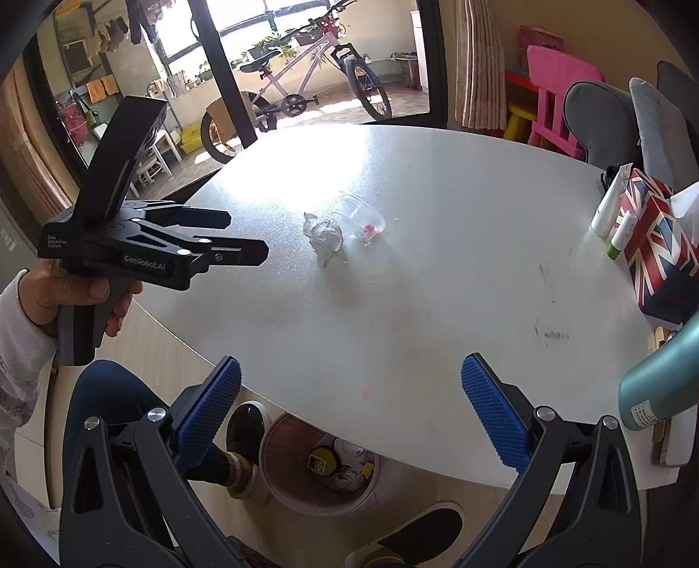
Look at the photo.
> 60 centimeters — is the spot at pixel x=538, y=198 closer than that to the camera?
yep
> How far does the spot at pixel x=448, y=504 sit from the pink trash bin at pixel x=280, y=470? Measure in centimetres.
approx. 36.9 centimeters
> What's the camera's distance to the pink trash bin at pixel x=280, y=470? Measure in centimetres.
approx. 41.1 centimeters
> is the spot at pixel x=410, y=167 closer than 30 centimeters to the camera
nope
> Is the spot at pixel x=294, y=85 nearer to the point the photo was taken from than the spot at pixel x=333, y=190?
nope
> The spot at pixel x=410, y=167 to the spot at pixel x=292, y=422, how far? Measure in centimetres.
approx. 48.7 centimeters
